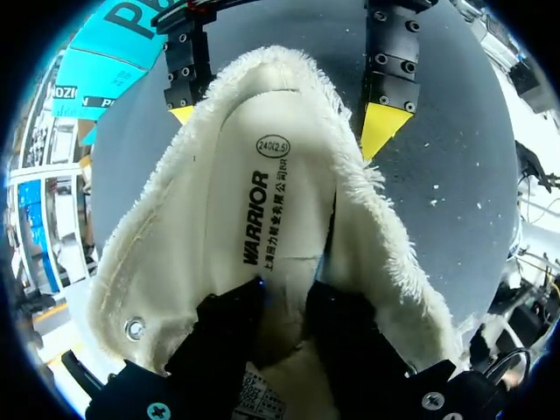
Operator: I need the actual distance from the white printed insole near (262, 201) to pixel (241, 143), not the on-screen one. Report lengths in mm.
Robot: About 33 mm.
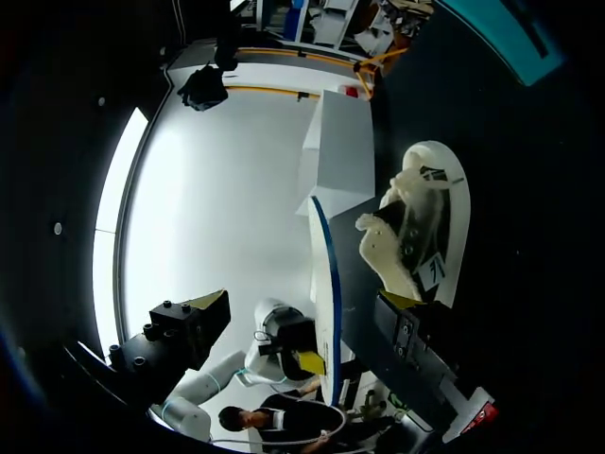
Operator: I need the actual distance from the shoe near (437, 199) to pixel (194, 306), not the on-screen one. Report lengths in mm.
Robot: About 231 mm.
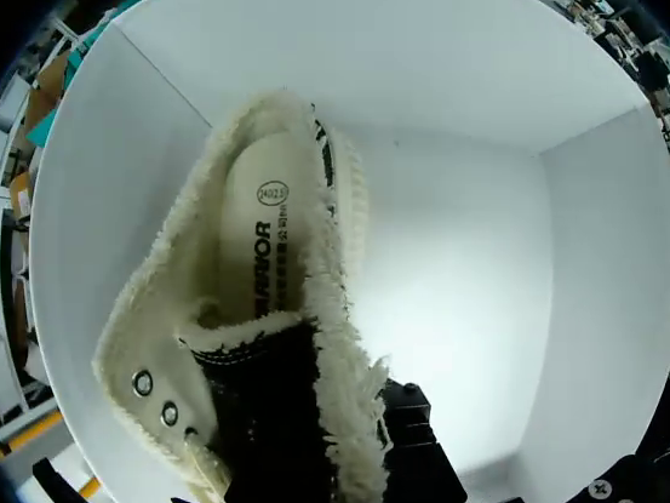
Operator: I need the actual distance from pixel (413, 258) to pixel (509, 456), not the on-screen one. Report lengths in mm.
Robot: About 260 mm.
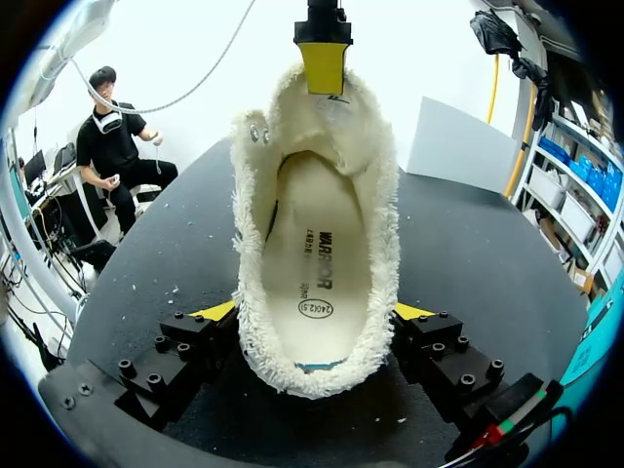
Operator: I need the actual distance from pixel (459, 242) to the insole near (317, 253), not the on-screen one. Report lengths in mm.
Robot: About 165 mm.
